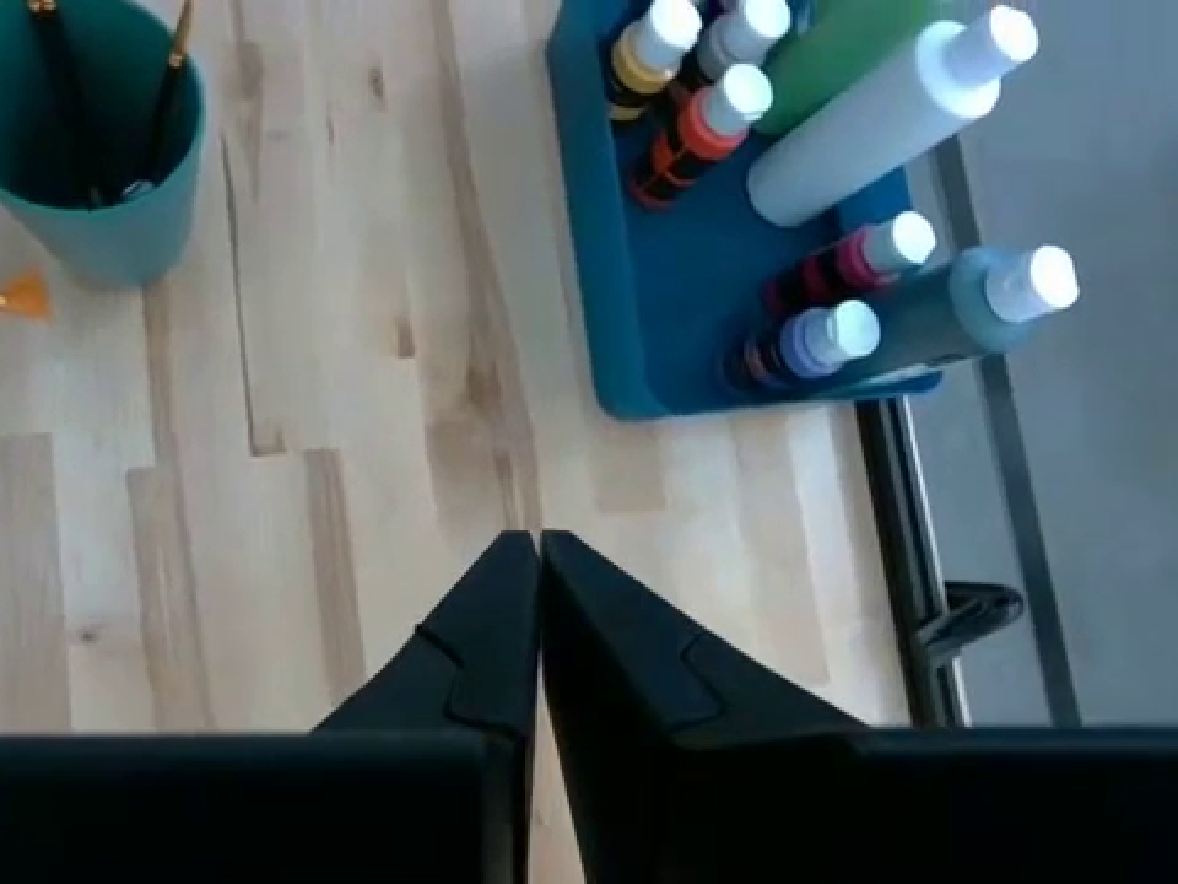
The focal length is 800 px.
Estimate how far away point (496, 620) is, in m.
0.078
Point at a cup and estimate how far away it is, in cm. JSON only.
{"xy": [119, 244], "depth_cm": 30.6}
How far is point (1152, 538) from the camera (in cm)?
168.4
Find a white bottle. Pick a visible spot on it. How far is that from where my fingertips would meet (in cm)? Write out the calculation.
Where the fingertips would meet: pixel (554, 571), depth ≈ 10.9 cm
White bottle: pixel (931, 89), depth ≈ 36.4 cm
Ahead = object depth - fingertip depth = 36.4 - 10.9 = 25.5 cm
Right of the fingertips ≈ 19.9 cm
Down from the fingertips ≈ -17.7 cm
Distance = √(ahead² + right² + down²) = √(25.5² + 19.9² + (-17.7)²) = 36.9 cm
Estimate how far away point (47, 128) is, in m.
0.324
